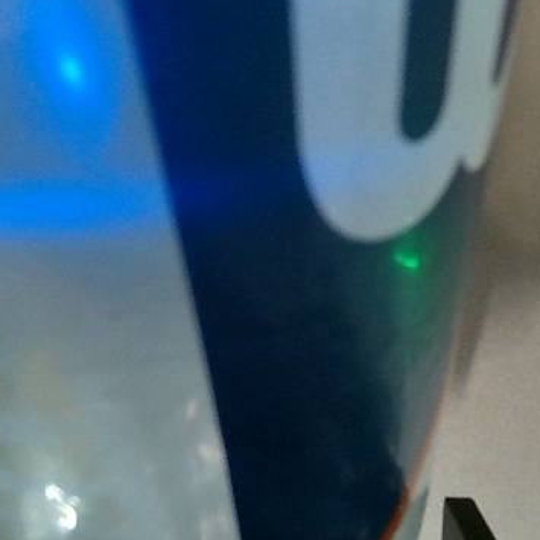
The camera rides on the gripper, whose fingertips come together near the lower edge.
Question: Move the jaws to point at the blue tube @ (200, 286): how far each way?
Options: 10 mm left and 71 mm up | 10 mm left and 71 mm down
Answer: 10 mm left and 71 mm up

